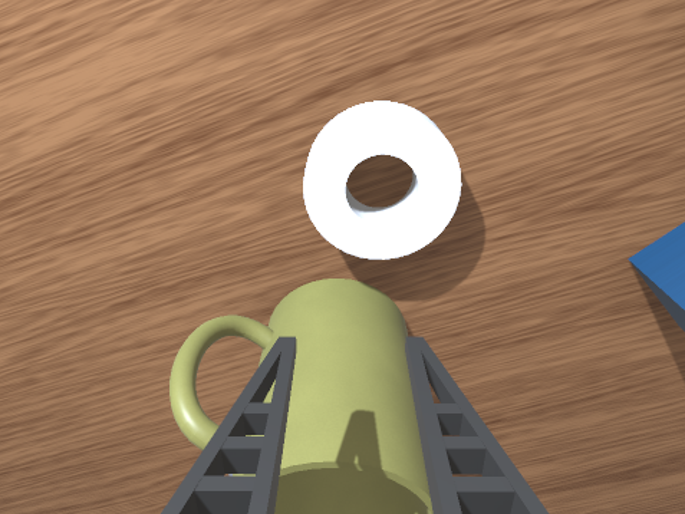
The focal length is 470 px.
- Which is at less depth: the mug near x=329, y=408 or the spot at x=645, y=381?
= mug near x=329, y=408
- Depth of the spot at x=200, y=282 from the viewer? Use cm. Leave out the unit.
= 25.2
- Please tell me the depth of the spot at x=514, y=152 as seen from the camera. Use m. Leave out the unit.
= 0.218
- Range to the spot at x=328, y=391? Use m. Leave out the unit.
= 0.179
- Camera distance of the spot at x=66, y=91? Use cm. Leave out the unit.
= 20.6
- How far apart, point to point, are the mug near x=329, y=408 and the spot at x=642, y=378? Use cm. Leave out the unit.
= 21.5
